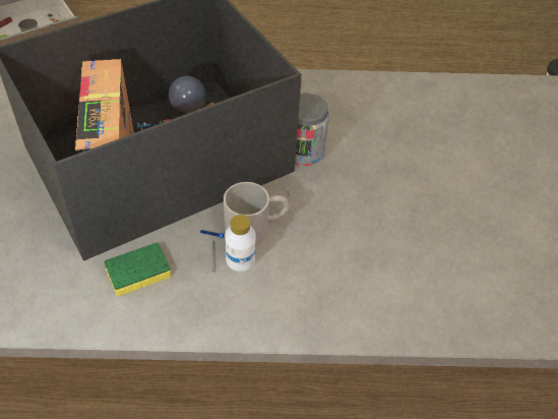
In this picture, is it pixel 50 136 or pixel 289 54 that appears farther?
pixel 289 54

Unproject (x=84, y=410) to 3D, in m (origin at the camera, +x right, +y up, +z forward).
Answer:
(-0.530, -0.548, 1.839)

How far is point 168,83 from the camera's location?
131.2 cm

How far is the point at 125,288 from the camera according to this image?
1.026 meters

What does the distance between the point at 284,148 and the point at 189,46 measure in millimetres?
299

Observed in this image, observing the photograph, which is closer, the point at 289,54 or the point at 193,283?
the point at 193,283

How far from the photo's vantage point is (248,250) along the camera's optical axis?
1.038m

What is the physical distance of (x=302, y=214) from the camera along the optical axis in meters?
1.155

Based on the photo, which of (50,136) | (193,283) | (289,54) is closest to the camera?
(193,283)

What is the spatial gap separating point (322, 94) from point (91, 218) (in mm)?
565

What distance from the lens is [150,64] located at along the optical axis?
1257 mm

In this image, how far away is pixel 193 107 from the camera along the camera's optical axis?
1.197 m

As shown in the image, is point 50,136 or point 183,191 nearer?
point 183,191

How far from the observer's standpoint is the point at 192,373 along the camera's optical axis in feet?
6.302

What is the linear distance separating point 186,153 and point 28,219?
1.022ft

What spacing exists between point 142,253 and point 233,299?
16.1 centimetres

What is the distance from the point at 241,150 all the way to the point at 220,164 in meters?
0.042

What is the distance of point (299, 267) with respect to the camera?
1.081m

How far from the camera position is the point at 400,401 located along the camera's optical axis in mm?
1891

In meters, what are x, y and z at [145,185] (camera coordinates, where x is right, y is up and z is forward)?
(-0.205, 0.037, 1.033)

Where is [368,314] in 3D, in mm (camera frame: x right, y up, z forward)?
(136, -160, 1029)

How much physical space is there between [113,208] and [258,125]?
26.4cm

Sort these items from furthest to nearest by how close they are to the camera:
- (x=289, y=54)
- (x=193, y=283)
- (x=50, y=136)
1. (x=289, y=54)
2. (x=50, y=136)
3. (x=193, y=283)
